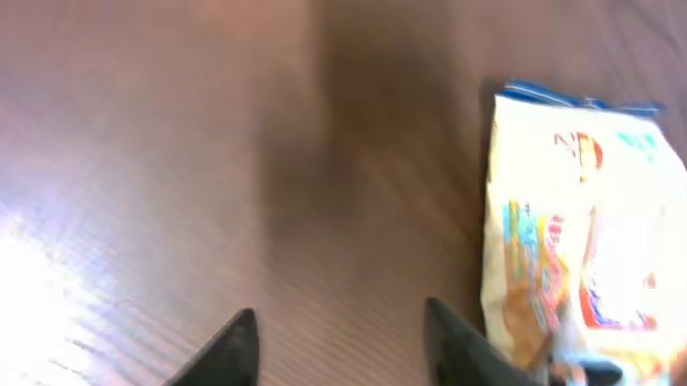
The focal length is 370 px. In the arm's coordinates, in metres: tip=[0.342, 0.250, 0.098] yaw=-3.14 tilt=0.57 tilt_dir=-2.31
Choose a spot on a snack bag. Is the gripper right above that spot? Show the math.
Snack bag: at (588, 264)
Spot straight below the gripper: (249, 263)
Offset right in the picture ≈ 0.177 m
Offset up in the picture ≈ -0.001 m
Picture right, in the arm's axes = (cos(yaw), sin(yaw)) = (cos(-3.14), sin(-3.14)) = (-1.000, -0.002)
Picture up, in the arm's axes = (-sin(yaw), cos(yaw)) = (0.002, -1.000)
Move = offset right × picture right + offset up × picture up = 0.177 × (-1.000, -0.002) + (-0.001) × (0.002, -1.000) = (-0.177, 0.001) m
Target = tip + move = (0.342, 0.250) + (-0.177, 0.001) = (0.165, 0.251) m
Distance to move = √((-0.177)² + 0.001²) = 0.177 m
Lined up (within 0.02 m)? 0.177 ≥ 0.02, so no
